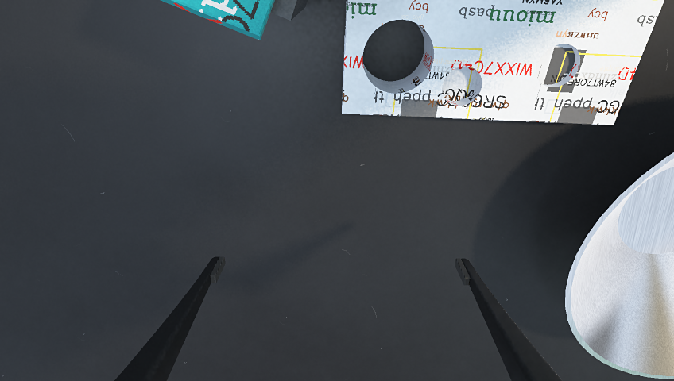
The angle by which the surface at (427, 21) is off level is 0°.
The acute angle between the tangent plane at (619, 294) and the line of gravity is 46°.
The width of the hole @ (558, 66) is 2 cm.
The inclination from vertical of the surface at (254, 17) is 59°.
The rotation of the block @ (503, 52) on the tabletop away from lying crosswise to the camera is 2°.
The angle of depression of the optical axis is 61°.
